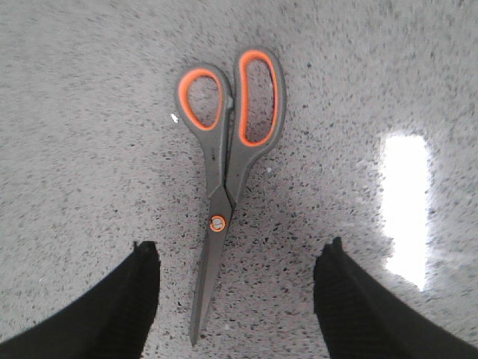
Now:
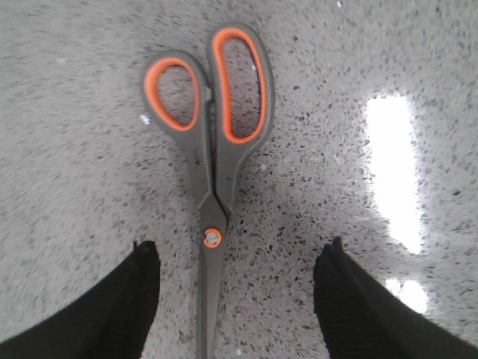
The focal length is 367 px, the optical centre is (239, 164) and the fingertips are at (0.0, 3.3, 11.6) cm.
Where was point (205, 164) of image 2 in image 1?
[219, 160]
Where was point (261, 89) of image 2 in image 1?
[274, 103]
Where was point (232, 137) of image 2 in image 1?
[245, 141]
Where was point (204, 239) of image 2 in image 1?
[210, 224]
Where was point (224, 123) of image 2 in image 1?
[240, 127]
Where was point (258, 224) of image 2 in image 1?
[258, 217]
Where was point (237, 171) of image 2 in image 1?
[245, 170]
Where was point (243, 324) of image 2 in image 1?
[233, 303]
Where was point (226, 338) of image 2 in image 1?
[218, 313]
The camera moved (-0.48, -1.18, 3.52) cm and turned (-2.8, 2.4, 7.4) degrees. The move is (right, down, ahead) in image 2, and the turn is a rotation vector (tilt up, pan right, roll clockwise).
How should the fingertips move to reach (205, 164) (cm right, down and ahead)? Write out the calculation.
Same point in image 1: (219, 160)
Lens distortion: small
With the camera's turn undone = (219, 160) rotated by (2.8, -2.4, -7.4) degrees = (202, 146)
Shift in y = 146 - 164 = -18 px
Pixels from centre = 146 - 164 = -18 px
Depth = (focal length * move down - pixels from centre * move ahead) / shift = (367 * (-1.18) - (-18) * 3.52) / (-18) = (-433.06 - (-63.36)) / (-18) = -369.7 / (-18) = 20.5 cm
Right of the camera = (x - centre x) * depth / focal length = (205 - 239) * 20.5 / 367 = -1.9 cm
Down from the camera = (y - centre y) * depth / focal length = (164 - 164) * 20.5 / 367 = 0.0 cm
From the fingertips = (right, down, depth) - fingertips = (-1.9, 0.0, 20.5) - (0.0, 3.3, 11.6) = (-1.9, -3.3, 8.9) cm
Between the fingers? no
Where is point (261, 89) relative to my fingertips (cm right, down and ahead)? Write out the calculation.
Same point in image 1: (274, 103)
Lens distortion: small, but the parallax is too slight for a reliable depth
Estimated depth: about 20.3 cm
Right of the camera = (x - centre x) * depth / focal length = (261 - 239) * 20.3 / 367 = 1.2 cm
Down from the camera = (y - centre y) * depth / focal length = (89 - 164) * 20.3 / 367 = -4.1 cm
From the fingertips = (right, down, depth) - fingertips = (1.2, -4.1, 20.3) - (0.0, 3.3, 11.6) = (1.2, -7.4, 8.7) cm
Between the fingers? no
